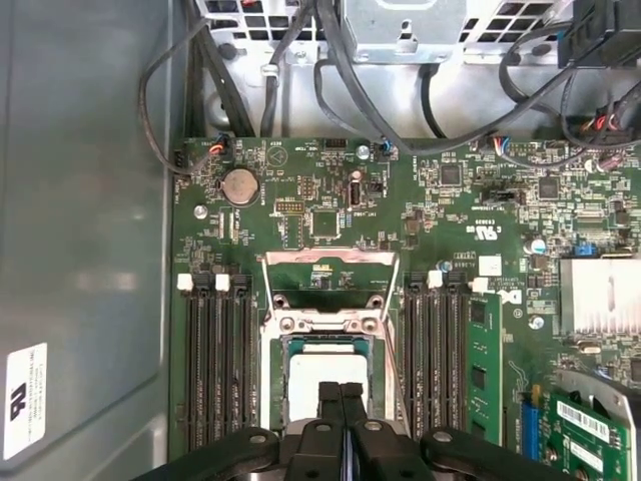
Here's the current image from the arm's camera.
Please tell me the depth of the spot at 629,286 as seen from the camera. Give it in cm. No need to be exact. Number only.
22

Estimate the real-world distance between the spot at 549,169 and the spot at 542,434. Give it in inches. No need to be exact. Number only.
6

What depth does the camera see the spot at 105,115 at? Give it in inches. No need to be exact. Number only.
6

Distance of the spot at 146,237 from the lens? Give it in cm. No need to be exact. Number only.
20

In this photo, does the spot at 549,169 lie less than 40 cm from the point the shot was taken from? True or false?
true

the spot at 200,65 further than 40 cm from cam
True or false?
false

